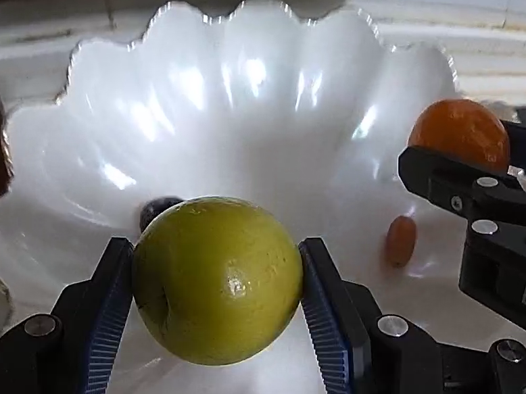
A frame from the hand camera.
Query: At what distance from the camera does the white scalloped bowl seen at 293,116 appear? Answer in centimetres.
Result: Around 27.3 centimetres.
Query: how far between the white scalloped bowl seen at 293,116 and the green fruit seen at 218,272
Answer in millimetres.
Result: Around 193 millimetres.
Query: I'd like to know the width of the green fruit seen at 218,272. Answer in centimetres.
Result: Around 4.4 centimetres.
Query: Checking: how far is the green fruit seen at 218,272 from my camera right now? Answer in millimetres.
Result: Around 93 millimetres.
